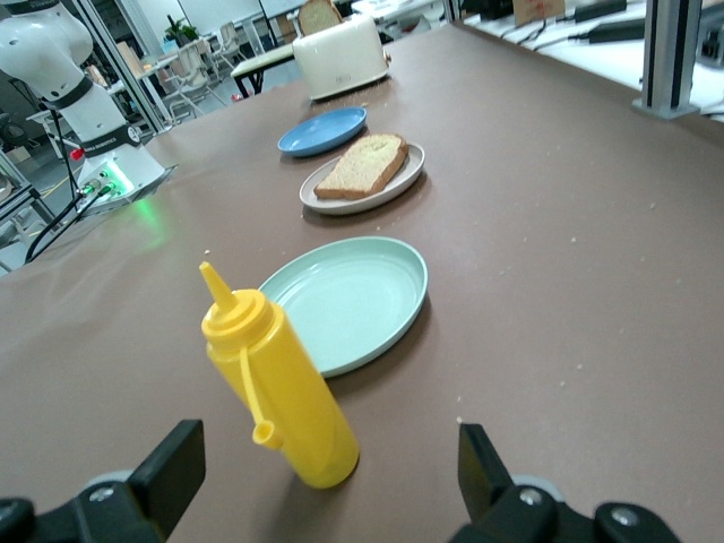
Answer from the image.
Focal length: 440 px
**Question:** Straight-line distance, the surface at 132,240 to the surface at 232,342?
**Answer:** I'd say 71.0 centimetres.

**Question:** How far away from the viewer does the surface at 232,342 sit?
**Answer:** 22.6 centimetres from the camera.

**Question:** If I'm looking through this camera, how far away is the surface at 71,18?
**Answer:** It's 95.8 centimetres away.

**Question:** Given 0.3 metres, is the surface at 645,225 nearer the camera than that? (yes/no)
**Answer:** no

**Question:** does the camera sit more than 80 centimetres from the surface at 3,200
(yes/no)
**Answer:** yes

